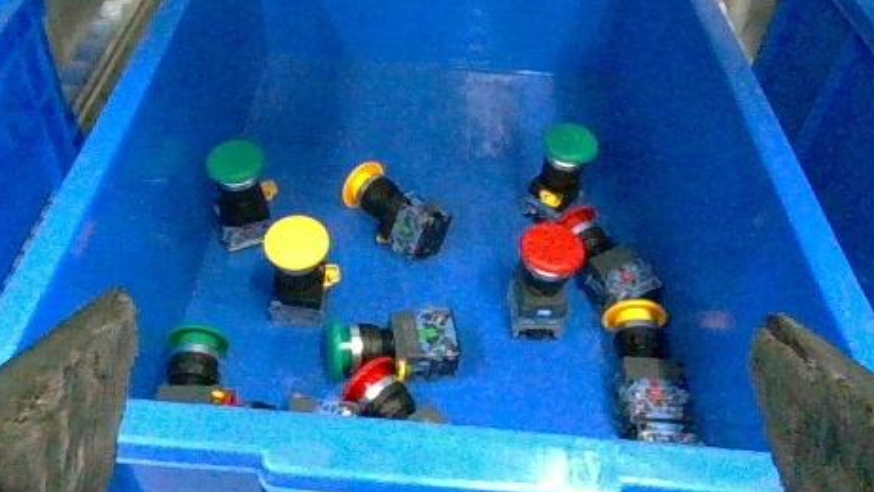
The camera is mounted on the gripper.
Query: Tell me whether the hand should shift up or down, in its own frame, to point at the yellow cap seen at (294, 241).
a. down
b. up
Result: a
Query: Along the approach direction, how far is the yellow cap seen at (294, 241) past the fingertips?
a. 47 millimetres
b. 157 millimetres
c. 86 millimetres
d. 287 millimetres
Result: d
